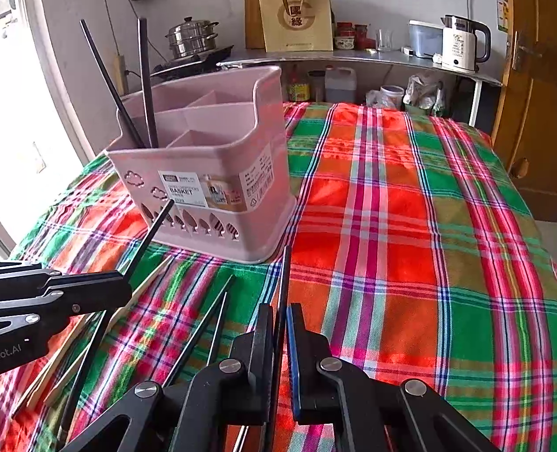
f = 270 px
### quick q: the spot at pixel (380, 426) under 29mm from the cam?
No.

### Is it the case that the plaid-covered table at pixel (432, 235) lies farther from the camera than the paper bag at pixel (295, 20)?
No.

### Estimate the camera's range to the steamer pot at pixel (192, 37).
Depth: 106.6cm.

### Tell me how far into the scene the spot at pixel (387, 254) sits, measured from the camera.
Its depth is about 21.6cm.

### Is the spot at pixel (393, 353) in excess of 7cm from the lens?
Yes.

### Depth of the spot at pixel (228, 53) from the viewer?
Around 125.5cm.

